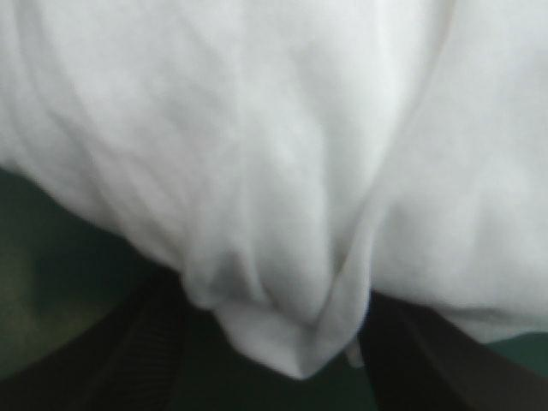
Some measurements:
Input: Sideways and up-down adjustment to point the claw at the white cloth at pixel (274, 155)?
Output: 0.001 metres to the left; 0.048 metres up
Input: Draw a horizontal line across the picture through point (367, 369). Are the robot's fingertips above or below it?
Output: above
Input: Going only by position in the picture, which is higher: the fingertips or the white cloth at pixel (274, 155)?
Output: the white cloth at pixel (274, 155)
